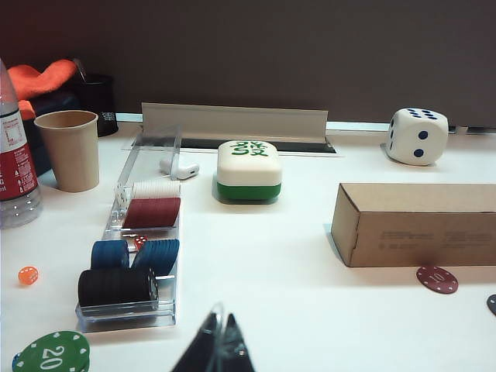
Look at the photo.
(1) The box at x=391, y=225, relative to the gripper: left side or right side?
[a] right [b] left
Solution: a
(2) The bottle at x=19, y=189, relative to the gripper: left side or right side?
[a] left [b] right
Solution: a
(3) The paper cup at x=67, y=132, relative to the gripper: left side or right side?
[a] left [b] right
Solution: a
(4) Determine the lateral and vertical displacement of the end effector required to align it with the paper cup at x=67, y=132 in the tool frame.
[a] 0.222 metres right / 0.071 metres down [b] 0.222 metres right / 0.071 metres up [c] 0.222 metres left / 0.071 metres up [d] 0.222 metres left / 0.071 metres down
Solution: d
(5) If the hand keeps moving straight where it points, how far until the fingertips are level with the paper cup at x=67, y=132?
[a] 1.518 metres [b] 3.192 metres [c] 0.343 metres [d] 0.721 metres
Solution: c
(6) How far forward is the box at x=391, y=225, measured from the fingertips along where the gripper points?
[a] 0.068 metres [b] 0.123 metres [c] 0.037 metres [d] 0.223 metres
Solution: d
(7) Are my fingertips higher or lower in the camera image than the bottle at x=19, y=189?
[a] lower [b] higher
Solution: a
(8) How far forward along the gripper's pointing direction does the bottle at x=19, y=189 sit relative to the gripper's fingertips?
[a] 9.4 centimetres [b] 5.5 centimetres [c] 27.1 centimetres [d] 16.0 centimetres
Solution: c
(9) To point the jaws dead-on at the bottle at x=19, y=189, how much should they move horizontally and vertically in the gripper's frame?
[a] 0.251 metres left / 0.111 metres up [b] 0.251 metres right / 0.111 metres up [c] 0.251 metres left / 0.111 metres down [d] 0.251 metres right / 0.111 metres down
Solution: c
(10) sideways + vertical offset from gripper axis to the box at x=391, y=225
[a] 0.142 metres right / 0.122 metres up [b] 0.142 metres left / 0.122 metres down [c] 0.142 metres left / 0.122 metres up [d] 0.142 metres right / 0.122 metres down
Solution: d
